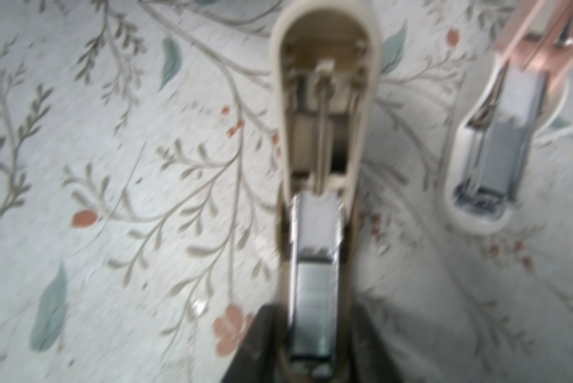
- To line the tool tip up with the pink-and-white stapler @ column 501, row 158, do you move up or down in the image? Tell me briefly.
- That's a move up.
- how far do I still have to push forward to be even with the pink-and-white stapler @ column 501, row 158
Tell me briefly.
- Approx. 2.3 cm.
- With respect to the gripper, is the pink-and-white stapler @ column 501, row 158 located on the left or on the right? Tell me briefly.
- The pink-and-white stapler @ column 501, row 158? right.
